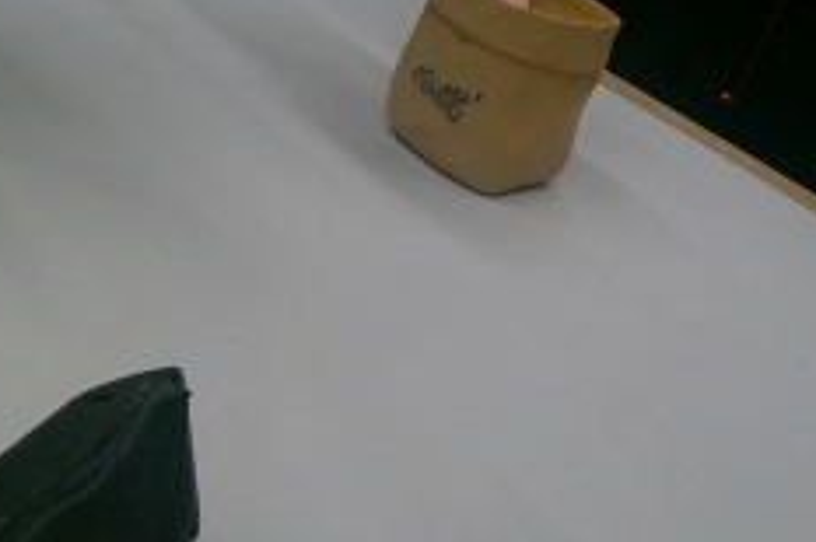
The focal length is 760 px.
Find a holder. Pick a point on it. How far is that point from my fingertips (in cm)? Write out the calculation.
Where the fingertips would meet: pixel (524, 394), depth ≈ 11.2 cm
Holder: pixel (495, 78), depth ≈ 29.6 cm
Forward = object depth - fingertip depth = 29.6 - 11.2 = 18.4 cm
Right of the fingertips ≈ 0.3 cm
Down from the fingertips ≈ -11.2 cm
Distance = √(forward² + right² + down²) = √(18.4² + 0.3² + (-11.2)²) = 21.5 cm
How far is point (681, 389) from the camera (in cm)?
25.5
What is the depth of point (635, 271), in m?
0.31
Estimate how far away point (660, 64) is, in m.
1.73
